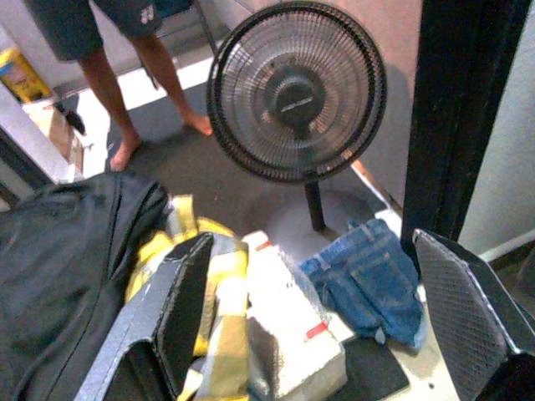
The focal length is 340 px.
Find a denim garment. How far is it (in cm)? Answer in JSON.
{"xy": [363, 276], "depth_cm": 79.1}
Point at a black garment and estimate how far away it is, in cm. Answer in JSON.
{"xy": [69, 240], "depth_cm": 31.0}
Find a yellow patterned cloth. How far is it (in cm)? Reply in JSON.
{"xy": [221, 378], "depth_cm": 27.2}
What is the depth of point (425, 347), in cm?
74.1
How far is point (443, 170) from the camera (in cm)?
58.8
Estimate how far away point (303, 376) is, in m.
0.548
